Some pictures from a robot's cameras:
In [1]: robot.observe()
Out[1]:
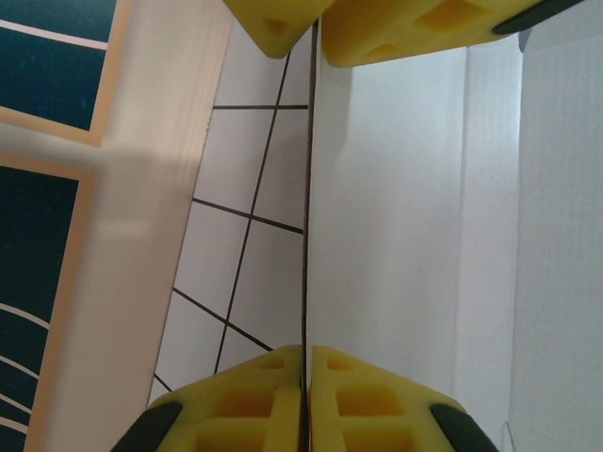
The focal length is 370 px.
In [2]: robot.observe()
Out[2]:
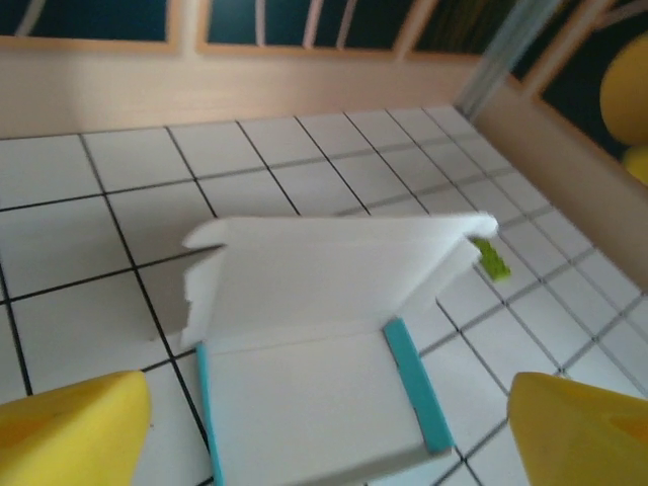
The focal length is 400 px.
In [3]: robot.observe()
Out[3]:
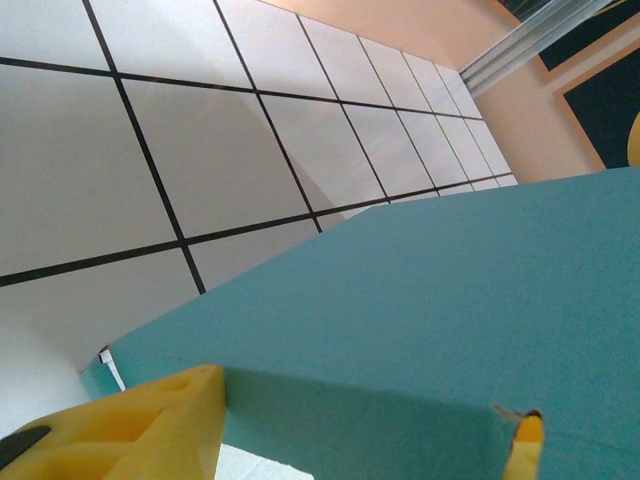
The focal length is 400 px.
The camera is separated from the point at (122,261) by 17.5 centimeters.
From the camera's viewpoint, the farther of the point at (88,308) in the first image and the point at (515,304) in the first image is the point at (88,308) in the first image.
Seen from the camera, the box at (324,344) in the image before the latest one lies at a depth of 40.0 centimeters.
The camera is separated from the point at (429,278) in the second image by 36.4 centimeters.
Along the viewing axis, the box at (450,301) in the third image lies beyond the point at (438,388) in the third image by 3.3 centimeters.
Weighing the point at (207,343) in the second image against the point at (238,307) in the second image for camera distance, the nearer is the point at (238,307) in the second image.
